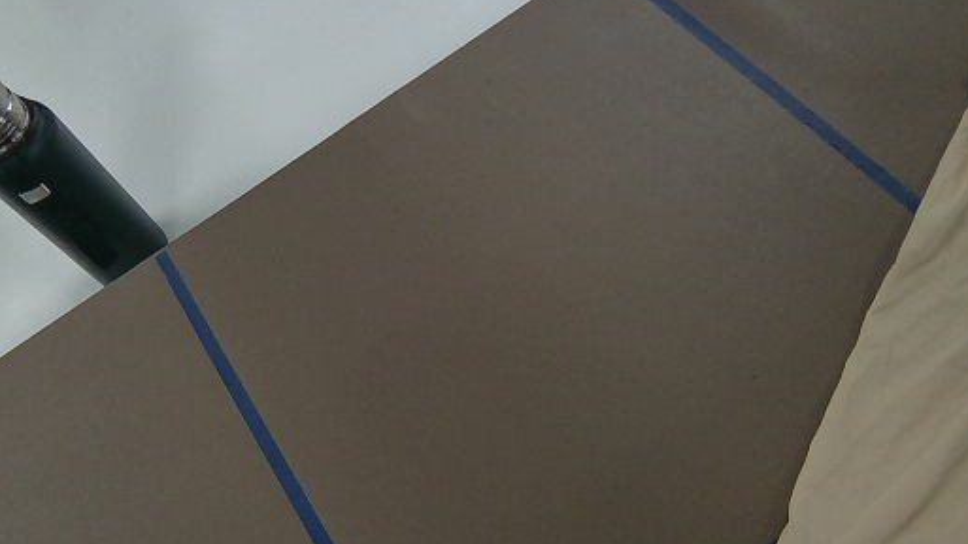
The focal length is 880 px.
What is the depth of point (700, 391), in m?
0.50
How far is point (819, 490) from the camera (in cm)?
46.1
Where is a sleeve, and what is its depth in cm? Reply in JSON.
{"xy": [901, 499], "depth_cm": 45.0}
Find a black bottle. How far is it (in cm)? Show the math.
Pixel: (61, 195)
Opposite edges: (12, 206), (79, 139)
Apparent span = √((79 - 12)² + (206 - 139)²) = 95 px
Real span ≈ 6.8 cm
Distance from the camera = focal length × real span / apparent span = 880 × 6.8 / 95 = 63.0 cm
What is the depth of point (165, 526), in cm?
54.7
